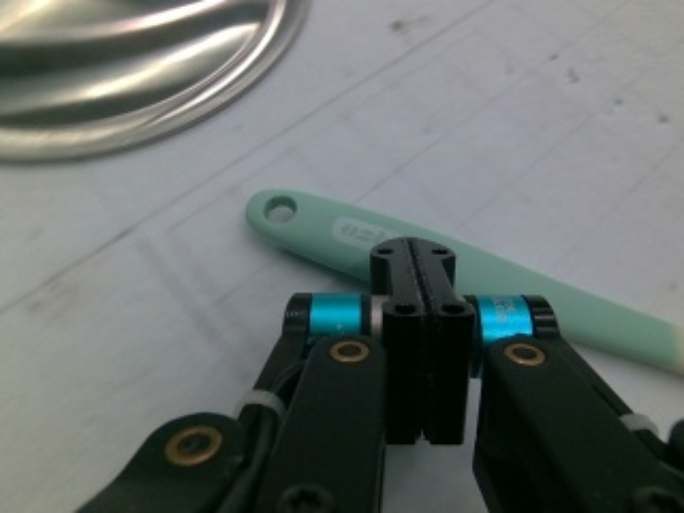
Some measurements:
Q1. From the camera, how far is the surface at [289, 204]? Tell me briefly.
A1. Somewhere near 12.1 centimeters.

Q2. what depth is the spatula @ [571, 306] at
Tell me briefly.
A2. It's roughly 10.5 centimeters from the lens.

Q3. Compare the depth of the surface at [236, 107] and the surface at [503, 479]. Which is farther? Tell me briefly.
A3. The surface at [236, 107] is deeper.

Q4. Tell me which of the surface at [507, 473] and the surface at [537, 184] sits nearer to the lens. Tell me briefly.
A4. It's the surface at [507, 473].

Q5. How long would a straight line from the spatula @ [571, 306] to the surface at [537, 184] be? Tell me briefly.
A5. About 4.0 centimeters, straight-line.

